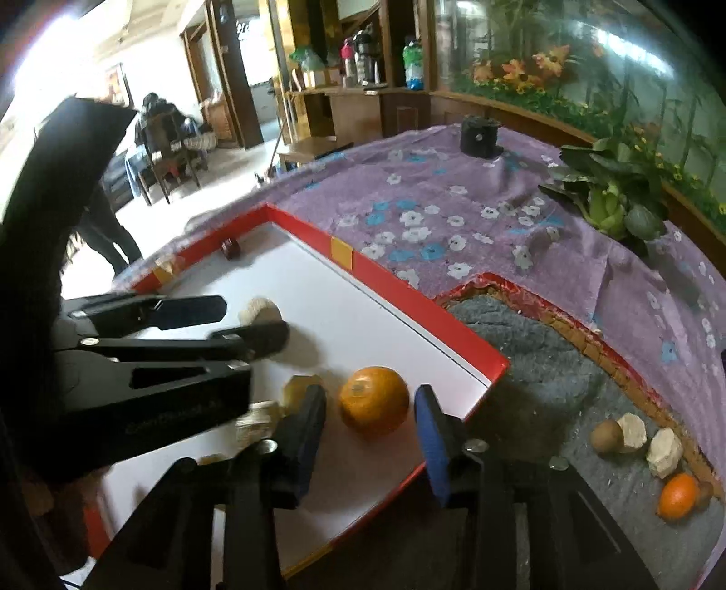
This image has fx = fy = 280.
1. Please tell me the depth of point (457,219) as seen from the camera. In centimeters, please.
About 25.2 cm.
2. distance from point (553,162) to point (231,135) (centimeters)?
About 391.3 cm.
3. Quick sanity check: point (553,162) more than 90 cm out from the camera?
No.
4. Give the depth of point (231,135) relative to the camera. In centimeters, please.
About 278.8 cm.
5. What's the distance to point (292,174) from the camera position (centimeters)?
About 32.9 cm.
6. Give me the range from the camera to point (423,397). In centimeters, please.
About 10.8 cm.
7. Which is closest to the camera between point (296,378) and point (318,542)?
Point (318,542).
